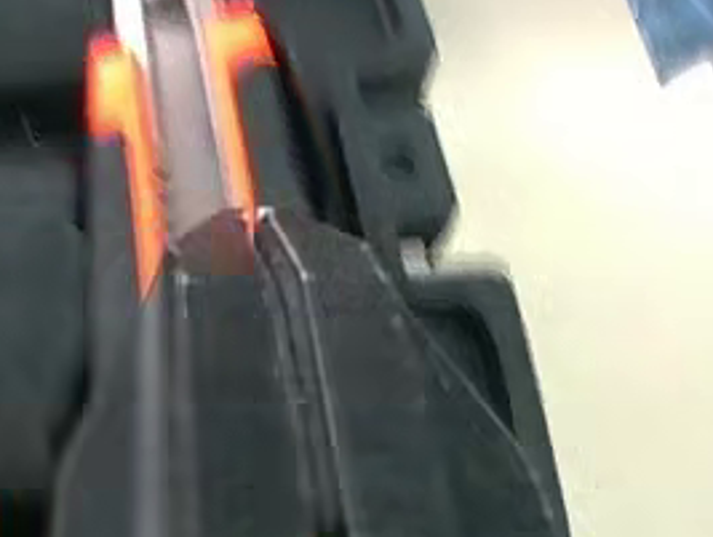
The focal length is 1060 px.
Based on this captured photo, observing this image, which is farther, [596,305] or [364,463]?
[596,305]

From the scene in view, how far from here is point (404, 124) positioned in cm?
15.4

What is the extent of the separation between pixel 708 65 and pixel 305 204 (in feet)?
0.898

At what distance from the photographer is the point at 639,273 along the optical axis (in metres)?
0.178

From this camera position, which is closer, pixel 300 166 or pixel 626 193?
pixel 300 166

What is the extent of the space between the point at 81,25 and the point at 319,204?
0.179ft

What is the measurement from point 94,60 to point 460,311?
2.92 inches

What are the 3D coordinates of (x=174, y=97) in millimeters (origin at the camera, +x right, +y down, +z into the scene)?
(-29, -27, 164)

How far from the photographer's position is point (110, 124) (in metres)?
0.158

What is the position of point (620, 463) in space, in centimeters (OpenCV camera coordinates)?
(3.7, 2.7, 16.0)

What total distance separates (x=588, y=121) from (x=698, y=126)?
0.629 feet

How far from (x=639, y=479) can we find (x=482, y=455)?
0.326ft

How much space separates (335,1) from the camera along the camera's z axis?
0.172 m

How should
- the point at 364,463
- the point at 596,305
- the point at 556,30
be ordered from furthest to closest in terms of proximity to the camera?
the point at 556,30
the point at 596,305
the point at 364,463

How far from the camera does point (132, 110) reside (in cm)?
15.9

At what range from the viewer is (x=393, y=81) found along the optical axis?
0.159m

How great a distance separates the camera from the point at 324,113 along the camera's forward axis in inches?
6.23

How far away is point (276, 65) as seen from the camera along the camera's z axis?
16.6 cm

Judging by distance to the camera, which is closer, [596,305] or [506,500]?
[506,500]

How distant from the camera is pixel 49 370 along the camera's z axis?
137 millimetres

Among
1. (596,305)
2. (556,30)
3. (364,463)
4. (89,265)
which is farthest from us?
(556,30)

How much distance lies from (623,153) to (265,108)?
0.221 feet

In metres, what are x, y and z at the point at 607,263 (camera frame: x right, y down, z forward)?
(0.039, -0.001, 0.179)
